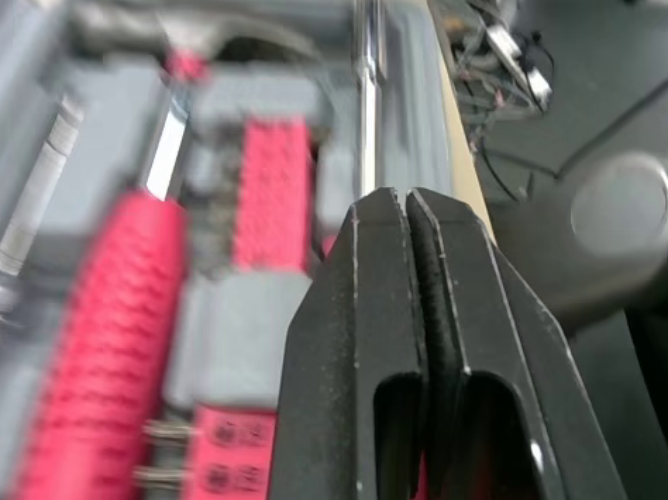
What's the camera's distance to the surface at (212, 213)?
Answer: about 14.2 centimeters
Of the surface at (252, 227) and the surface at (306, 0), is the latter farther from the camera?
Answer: yes
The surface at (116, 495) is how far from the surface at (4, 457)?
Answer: about 2.7 centimeters
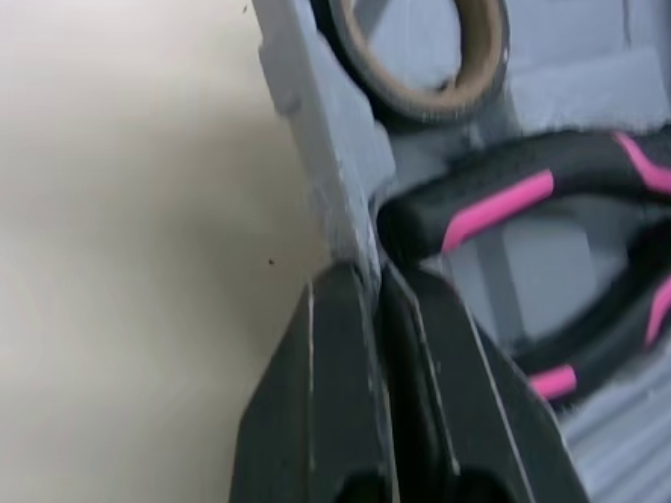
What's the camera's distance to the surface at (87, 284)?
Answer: about 12.7 centimeters
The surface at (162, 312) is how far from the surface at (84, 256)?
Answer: about 2.1 centimeters
